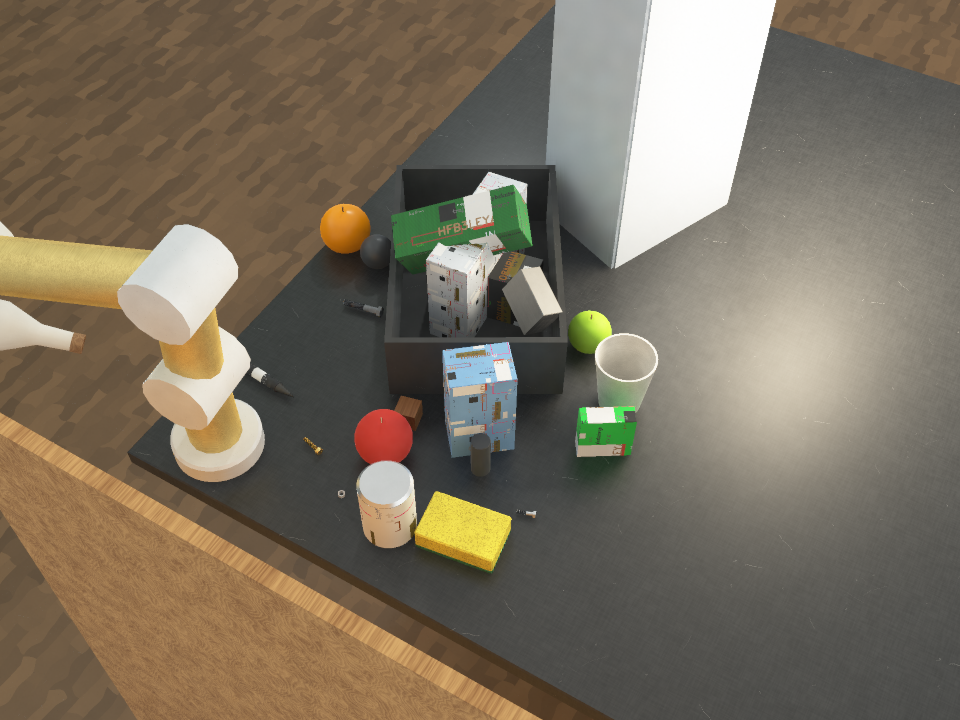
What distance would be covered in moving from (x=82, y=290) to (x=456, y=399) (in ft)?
1.605

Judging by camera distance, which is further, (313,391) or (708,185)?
(708,185)

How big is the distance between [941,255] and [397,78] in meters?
2.237

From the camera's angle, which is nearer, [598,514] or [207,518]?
[598,514]

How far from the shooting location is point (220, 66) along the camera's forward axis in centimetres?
367.8

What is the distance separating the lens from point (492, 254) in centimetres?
163.6

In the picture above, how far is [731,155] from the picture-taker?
1.796m

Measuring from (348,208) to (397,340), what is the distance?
338mm

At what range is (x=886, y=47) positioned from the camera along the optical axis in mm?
3749

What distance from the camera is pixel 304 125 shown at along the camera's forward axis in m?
3.481

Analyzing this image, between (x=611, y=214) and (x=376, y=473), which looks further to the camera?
(x=611, y=214)

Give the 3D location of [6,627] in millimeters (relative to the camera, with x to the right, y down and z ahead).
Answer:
(-1043, 589, 2390)

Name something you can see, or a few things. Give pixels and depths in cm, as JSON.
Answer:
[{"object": "cylinder", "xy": [480, 454], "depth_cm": 149.4}, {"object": "ball", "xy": [376, 251], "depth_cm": 175.2}]

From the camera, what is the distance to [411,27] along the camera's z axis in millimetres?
3821

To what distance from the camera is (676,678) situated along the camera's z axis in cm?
135.1

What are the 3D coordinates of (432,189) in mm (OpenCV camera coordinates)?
(-79, -284, 1806)

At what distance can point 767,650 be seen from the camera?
1374 millimetres

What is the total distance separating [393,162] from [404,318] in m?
1.740
